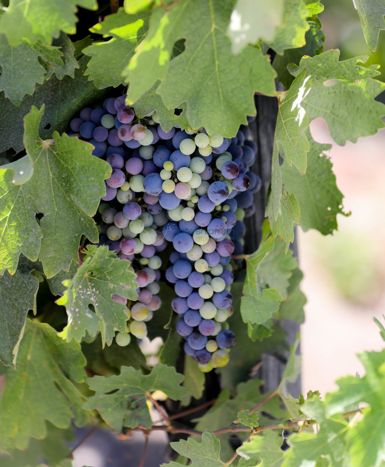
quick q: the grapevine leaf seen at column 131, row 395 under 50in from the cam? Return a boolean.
true
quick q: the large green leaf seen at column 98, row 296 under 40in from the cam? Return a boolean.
true
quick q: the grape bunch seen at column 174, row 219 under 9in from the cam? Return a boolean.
false
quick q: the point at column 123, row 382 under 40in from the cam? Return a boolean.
true
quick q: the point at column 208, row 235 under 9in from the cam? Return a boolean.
false
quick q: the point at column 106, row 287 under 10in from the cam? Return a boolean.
false
